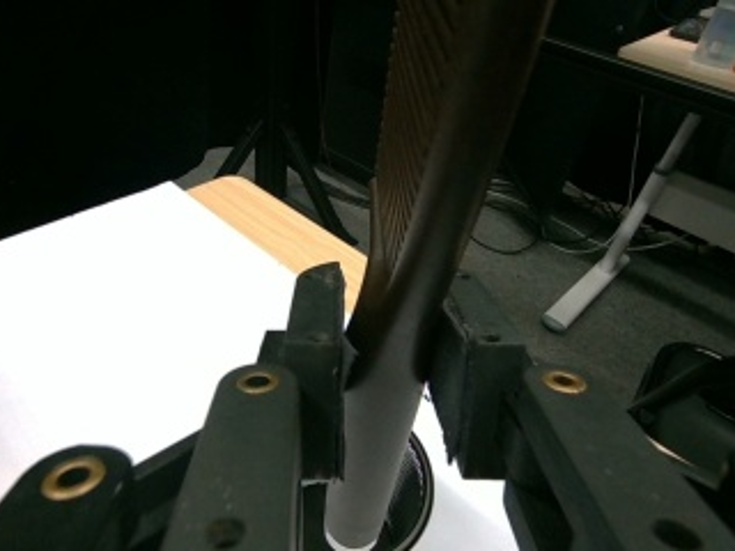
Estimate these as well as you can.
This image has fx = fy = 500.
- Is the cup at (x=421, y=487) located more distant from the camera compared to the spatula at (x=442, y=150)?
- yes
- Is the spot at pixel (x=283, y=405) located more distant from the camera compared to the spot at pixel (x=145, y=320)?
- no
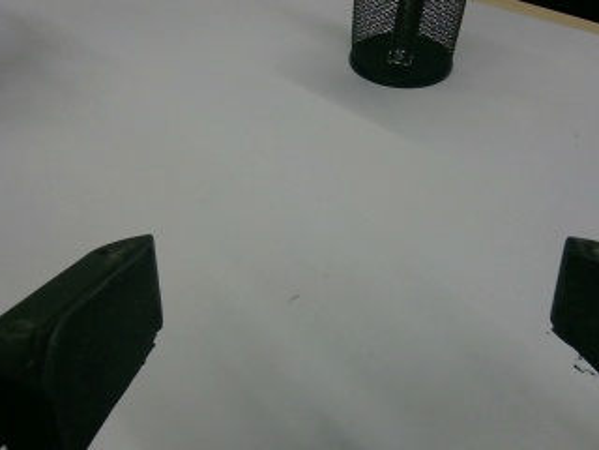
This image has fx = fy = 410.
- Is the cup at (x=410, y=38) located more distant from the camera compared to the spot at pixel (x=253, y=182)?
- yes
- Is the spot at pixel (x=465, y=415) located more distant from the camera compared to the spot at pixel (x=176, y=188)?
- no
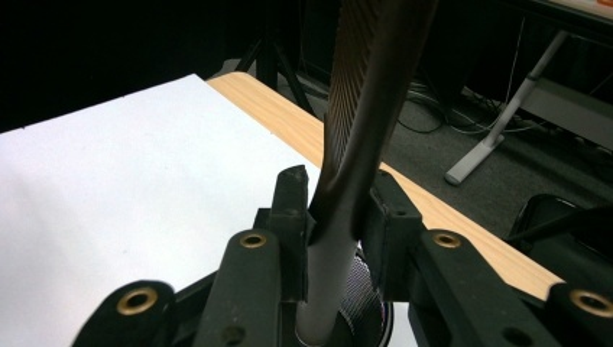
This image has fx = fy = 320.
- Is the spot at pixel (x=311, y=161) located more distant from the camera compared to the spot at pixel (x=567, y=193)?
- no
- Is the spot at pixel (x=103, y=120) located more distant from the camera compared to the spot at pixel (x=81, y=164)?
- yes
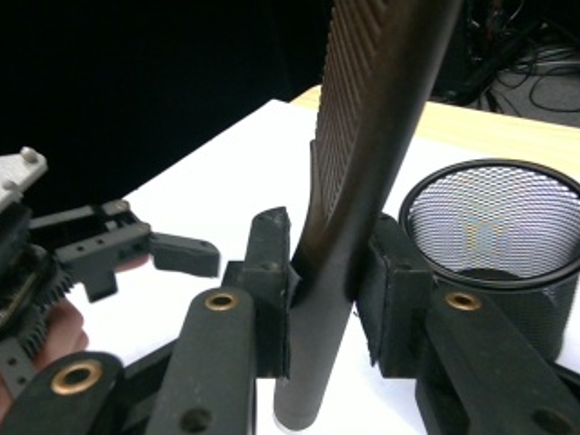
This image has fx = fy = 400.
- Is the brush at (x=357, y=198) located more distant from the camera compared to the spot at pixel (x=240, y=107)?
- no
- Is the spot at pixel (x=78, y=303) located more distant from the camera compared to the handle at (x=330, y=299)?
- yes
